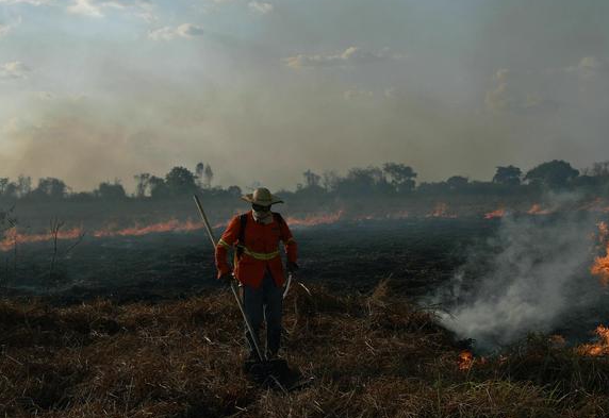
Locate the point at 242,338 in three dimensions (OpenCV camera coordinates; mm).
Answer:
(-856, 1785, 7799)

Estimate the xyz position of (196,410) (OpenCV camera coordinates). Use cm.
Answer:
(-96, 180, 501)

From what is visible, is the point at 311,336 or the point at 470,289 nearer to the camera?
the point at 311,336

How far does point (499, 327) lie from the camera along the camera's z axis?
1009 cm

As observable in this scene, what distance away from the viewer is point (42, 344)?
23.9 ft

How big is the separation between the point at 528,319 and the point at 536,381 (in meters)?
6.08

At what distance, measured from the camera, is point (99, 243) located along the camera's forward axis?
37.9 metres

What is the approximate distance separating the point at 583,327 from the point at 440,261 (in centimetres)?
1498

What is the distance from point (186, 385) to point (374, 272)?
17.5m

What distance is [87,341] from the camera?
7.70 m

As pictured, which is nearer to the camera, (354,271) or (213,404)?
(213,404)

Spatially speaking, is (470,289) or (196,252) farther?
(196,252)

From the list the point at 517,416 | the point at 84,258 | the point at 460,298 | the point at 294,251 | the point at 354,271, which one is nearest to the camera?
the point at 517,416

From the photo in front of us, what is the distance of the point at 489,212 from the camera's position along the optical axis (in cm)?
7693

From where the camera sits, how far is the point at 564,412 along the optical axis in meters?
4.71

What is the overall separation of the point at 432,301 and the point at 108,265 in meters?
16.0

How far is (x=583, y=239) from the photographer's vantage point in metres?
30.5

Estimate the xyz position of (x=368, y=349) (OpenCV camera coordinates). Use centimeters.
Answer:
(78, 173, 710)

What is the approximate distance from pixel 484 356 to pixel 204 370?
377 centimetres

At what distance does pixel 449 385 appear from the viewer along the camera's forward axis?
541cm

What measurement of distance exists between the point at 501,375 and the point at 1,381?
5.01m

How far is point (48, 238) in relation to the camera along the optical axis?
44899 mm

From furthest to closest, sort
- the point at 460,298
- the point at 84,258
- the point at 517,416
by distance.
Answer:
the point at 84,258, the point at 460,298, the point at 517,416
